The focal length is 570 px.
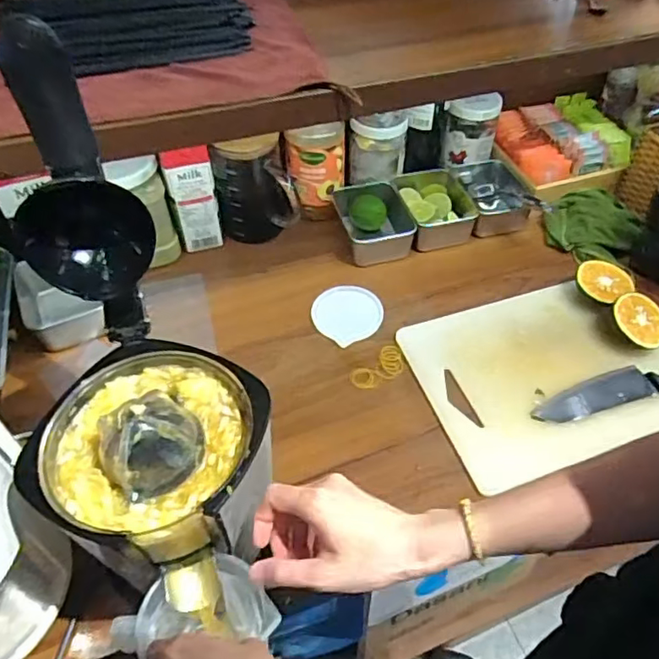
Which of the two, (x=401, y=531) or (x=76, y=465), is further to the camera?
(x=76, y=465)

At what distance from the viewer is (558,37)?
2.063 ft

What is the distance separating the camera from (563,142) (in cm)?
93.2

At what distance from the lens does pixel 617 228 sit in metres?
0.866

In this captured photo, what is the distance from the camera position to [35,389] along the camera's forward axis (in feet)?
2.469

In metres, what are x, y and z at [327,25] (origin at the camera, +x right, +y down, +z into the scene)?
(-0.002, -0.347, 0.639)

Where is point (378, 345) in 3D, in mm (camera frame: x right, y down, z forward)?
(67, 20, 774)

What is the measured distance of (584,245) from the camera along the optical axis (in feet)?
2.877

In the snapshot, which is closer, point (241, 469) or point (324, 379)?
point (241, 469)

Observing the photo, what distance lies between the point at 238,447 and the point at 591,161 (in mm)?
785

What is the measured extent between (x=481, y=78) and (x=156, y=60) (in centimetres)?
33.8

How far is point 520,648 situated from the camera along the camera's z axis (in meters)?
1.240

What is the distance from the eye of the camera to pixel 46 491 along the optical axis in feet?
1.444

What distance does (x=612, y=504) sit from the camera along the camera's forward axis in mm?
382

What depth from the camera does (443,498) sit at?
626 millimetres

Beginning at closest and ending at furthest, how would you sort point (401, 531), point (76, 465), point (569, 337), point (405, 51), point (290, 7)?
point (401, 531)
point (76, 465)
point (405, 51)
point (290, 7)
point (569, 337)

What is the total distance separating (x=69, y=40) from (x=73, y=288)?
281mm

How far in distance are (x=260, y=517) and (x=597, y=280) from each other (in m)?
0.591

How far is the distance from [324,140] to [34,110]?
48.9cm

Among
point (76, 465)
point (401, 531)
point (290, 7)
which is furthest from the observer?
point (290, 7)

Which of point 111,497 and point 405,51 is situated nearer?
point 111,497

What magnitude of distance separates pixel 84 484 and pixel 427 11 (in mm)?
622

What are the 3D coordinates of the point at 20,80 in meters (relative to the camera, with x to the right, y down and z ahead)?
(-0.207, -0.168, 0.391)
